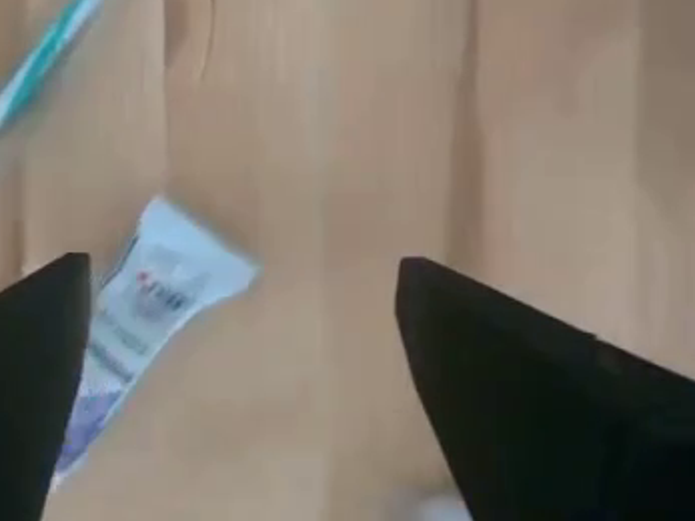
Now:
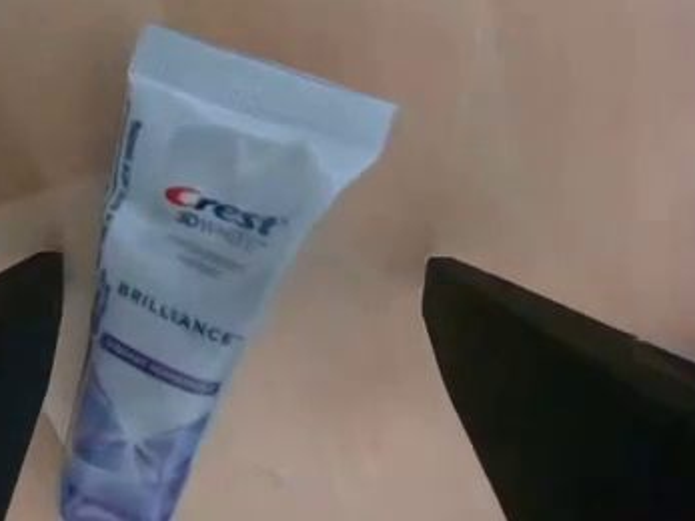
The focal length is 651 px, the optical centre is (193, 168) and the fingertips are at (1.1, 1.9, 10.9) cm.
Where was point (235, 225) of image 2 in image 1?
[164, 300]
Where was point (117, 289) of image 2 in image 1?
[101, 314]
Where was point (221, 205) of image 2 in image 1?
[163, 287]
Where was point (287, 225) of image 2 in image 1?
[188, 304]
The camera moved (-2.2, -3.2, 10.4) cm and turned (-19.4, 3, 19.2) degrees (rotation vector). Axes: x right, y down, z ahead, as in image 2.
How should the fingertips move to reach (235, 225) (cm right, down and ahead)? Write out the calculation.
Same point in image 1: (164, 300)
Lens distortion: small
Without the rotation = (164, 300) rotated by (19.4, -3, -19.2) degrees = (139, 89)
Shift in y = 89 − 225 = -136 px
Pixels from centre = 89 − 168 = -79 px
Depth = (focal length × move down − pixels from centre × move ahead) / shift = (651 × (-3.2) − (-79) × 10.4) / (-136) = (-2083.2 − (-821.6)) / (-136) = -1261.6 / (-136) = 9.3 cm
Right of the camera = (x − centre x) × depth / focal length = (235 − 193) × 9.3 / 651 = 0.6 cm
Down from the camera = (y − centre y) × depth / focal length = (225 − 168) × 9.3 / 651 = 0.8 cm
From the fingertips = (right, down, depth) − fingertips = (0.6, 0.8, 9.3) − (1.1, 1.9, 10.9) = (-0.5, -1.1, -1.6) cm
Between the fingers? maybe
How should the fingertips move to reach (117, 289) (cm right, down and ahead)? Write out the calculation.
Same point in image 1: (101, 314)
Lens distortion: small
Without the rotation = (101, 314) rotated by (19.4, -3, -19.2) degrees = (85, 123)
Shift in y = 123 − 289 = -166 px
Pixels from centre = 123 − 168 = -45 px
Depth = (focal length × move down − pixels from centre × move ahead) / shift = (651 × (-3.2) − (-45) × 10.4) / (-166) = (-2083.2 − (-468)) / (-166) = -1615.2 / (-166) = 9.7 cm
Right of the camera = (x − centre x) × depth / focal length = (117 − 193) × 9.7 / 651 = -1.1 cm
Down from the camera = (y − centre y) × depth / focal length = (289 − 168) × 9.7 / 651 = 1.8 cm
From the fingertips = (right, down, depth) − fingertips = (-1.1, 1.8, 9.7) − (1.1, 1.9, 10.9) = (-2.2, -0.1, -1.2) cm
Between the fingers? maybe
